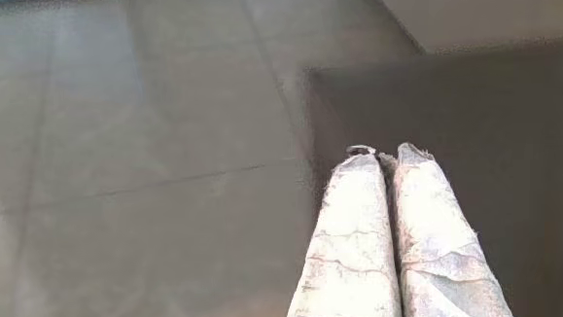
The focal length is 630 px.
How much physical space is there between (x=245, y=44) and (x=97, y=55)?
15.75 inches

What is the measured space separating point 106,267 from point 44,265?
0.11 m

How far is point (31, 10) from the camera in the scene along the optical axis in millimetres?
2008

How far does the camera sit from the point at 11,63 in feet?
5.74

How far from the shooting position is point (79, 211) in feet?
4.17

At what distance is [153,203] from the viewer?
1.28 m

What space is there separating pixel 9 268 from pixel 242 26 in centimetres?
101.7

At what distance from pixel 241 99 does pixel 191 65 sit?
227 mm

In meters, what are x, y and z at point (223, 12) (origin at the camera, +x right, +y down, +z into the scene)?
(-0.169, -0.440, 1.984)

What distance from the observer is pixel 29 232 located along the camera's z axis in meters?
1.23

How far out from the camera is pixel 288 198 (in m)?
1.28

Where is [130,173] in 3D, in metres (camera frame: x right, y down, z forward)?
(-0.312, 0.035, 1.361)

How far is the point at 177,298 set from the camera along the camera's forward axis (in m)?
1.08

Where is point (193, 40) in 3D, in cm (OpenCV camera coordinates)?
(-23.9, -32.8, 183.7)

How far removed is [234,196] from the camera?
4.242 ft

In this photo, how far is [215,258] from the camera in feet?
3.80
